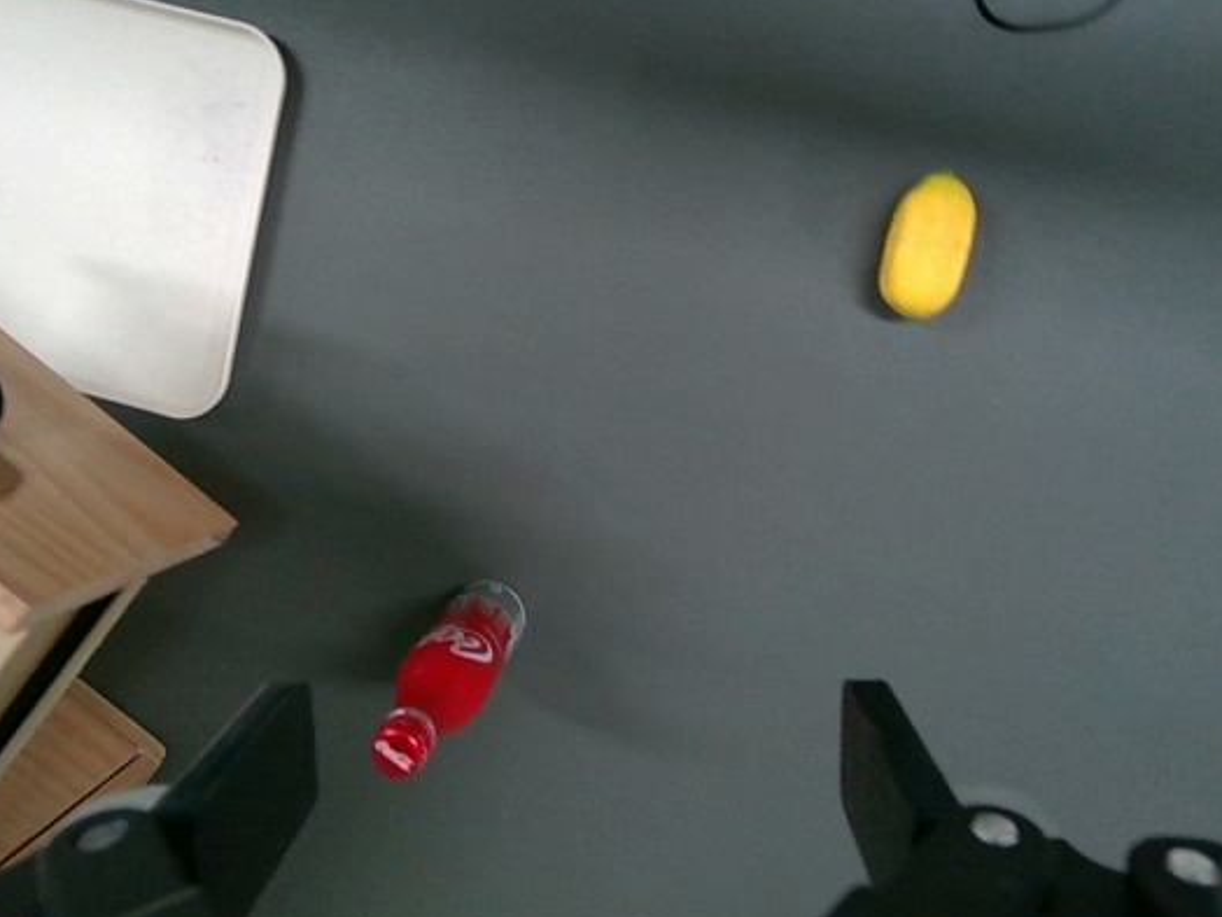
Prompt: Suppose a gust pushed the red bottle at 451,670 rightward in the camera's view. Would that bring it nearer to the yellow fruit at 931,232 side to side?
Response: yes

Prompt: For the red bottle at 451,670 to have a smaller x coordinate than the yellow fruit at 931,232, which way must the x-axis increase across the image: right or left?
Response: right

